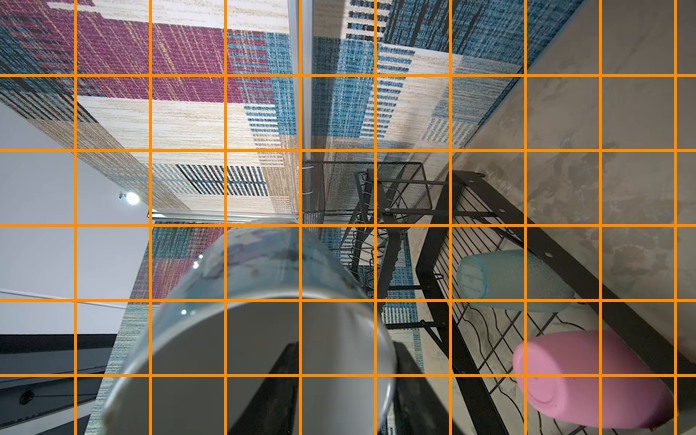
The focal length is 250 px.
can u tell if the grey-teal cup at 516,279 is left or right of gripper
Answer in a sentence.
To reach the grey-teal cup at 516,279, the hand has to go right.
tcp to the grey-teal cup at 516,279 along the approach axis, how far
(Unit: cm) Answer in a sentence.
Along the gripper's pointing direction, the grey-teal cup at 516,279 lies ahead of the fingertips by 17.5cm.
